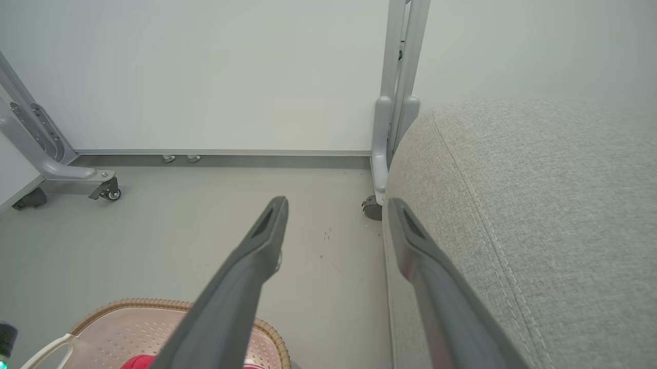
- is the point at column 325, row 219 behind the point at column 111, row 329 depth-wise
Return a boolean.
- true
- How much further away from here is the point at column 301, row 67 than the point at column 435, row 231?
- 13.7 inches
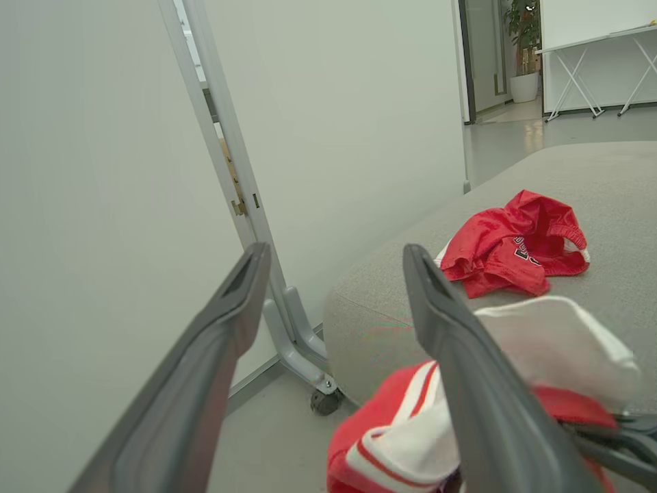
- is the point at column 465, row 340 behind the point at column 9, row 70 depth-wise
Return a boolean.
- false
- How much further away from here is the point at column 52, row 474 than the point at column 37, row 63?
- 3.9 inches
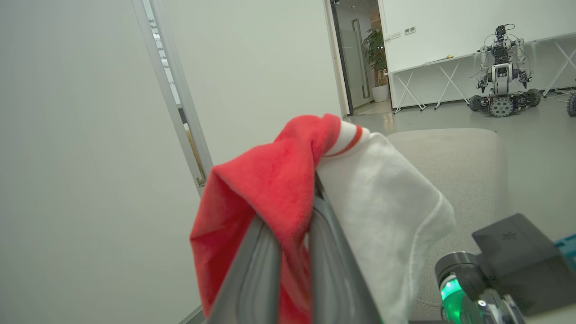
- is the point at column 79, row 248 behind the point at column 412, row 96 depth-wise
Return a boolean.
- false
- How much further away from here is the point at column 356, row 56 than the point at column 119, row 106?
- 158.5 inches
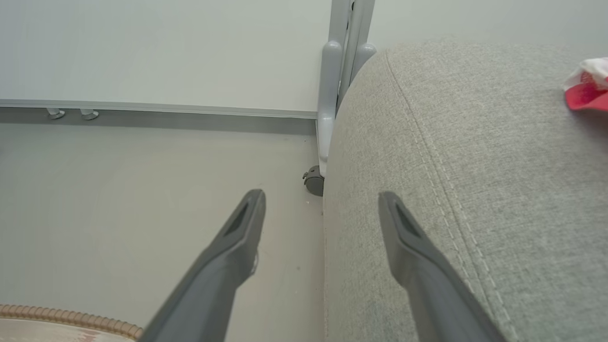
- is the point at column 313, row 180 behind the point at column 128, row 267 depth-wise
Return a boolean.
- true
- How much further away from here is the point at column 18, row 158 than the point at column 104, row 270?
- 6.7 inches
